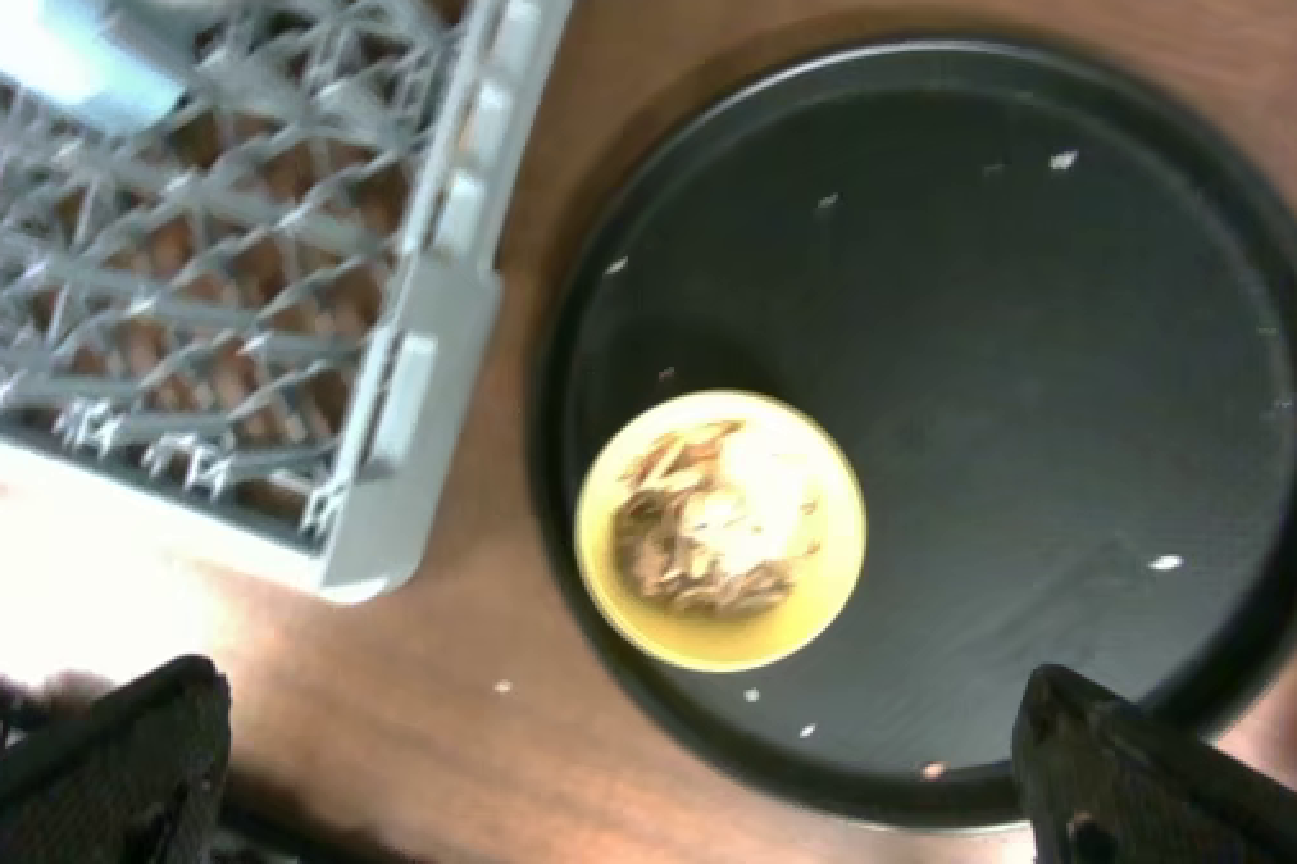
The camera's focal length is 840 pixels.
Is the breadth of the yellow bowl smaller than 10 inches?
yes
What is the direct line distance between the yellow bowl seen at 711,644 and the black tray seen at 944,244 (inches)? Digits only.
8.6
